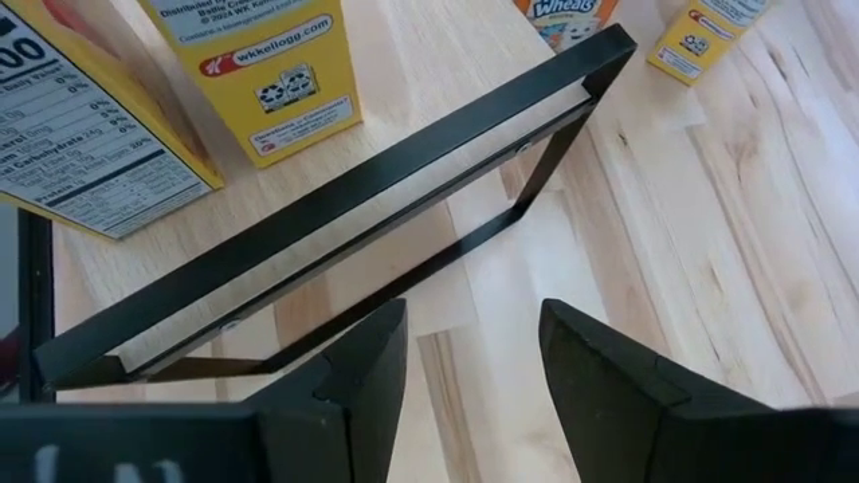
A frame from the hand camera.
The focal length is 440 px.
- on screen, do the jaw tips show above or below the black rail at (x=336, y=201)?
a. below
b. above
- a
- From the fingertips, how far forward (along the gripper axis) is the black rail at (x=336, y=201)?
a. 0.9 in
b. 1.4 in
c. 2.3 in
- a
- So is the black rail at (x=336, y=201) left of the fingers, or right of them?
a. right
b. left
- b
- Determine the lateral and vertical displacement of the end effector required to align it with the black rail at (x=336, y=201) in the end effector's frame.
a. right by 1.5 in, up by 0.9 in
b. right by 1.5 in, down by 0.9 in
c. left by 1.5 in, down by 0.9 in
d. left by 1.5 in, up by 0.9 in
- d
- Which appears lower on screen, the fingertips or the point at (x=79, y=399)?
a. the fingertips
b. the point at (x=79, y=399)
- b
